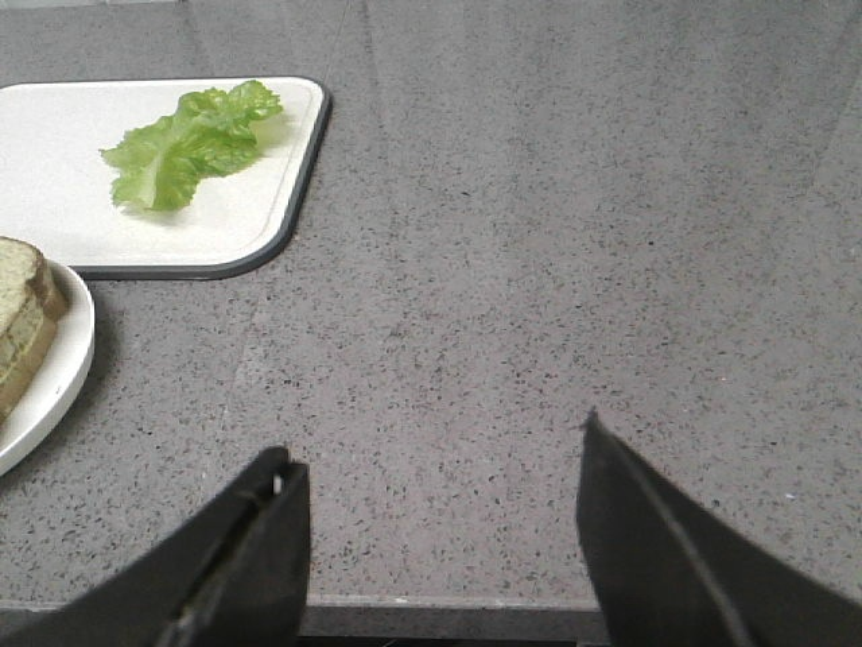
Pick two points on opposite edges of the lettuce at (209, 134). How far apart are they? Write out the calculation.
Actual span ≈ 14.3 cm
Endpoints: (112, 196), (274, 93)
Span in the image = √((274 - 112)² + (196 - 93)²) = 192 px
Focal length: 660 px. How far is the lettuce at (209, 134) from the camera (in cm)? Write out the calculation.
Depth = focal length · actual span / span in the image = 660 · 14.3 / 192 = 49.2 cm
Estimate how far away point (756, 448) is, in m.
0.307
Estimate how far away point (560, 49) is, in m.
0.593
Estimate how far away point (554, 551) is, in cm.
27.9
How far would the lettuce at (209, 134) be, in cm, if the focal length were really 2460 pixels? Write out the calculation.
Depth = focal length · actual span / span in the image = 2460 · 14.3 / 192 = 183.2 cm
